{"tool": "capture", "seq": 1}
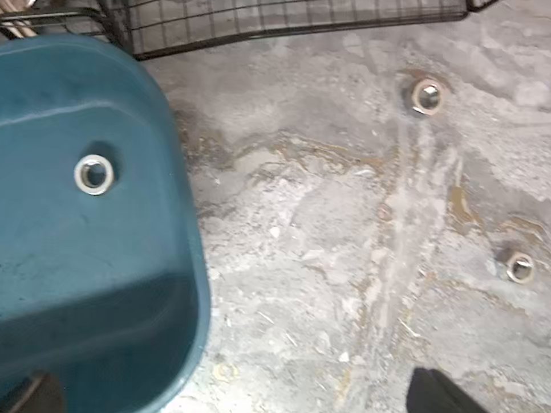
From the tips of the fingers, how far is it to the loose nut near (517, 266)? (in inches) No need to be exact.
I estimate 9 inches.
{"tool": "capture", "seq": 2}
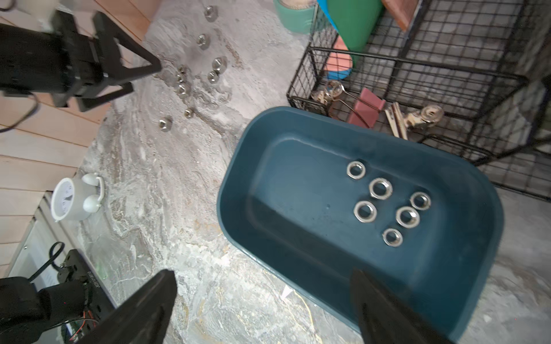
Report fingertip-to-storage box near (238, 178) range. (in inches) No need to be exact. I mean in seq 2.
Approximately 7 inches.
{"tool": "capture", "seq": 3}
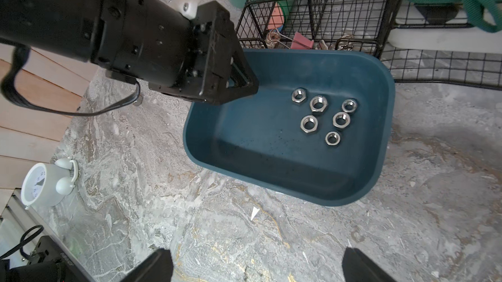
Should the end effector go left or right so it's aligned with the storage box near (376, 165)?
I'm going with right.
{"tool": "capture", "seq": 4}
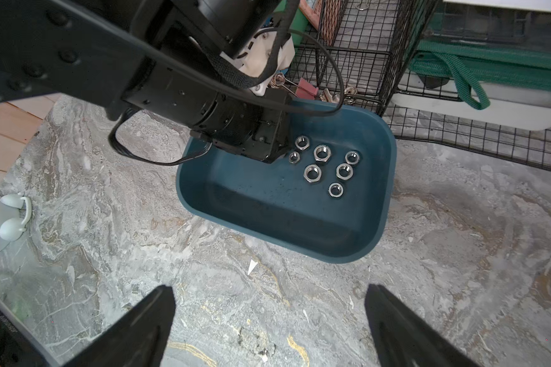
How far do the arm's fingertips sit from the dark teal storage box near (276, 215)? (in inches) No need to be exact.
About 8 inches straight-line.
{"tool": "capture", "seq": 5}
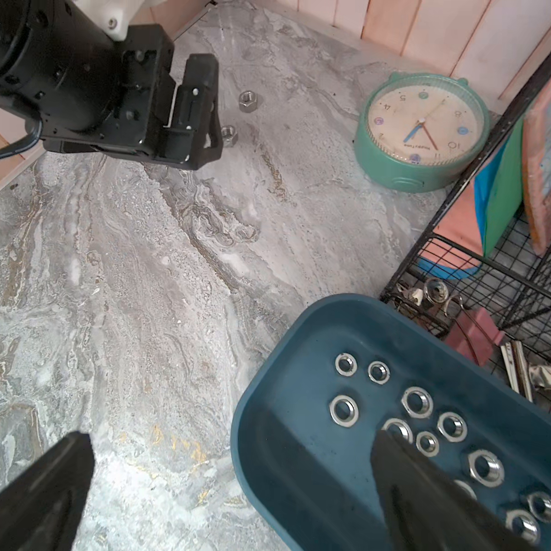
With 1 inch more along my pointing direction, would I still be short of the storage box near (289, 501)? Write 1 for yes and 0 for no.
1
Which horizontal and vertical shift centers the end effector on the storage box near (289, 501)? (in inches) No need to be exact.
Adjust 2 inches to the right and 7 inches down.
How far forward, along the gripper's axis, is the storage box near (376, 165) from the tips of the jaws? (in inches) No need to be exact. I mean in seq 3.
About 4 inches along the axis.
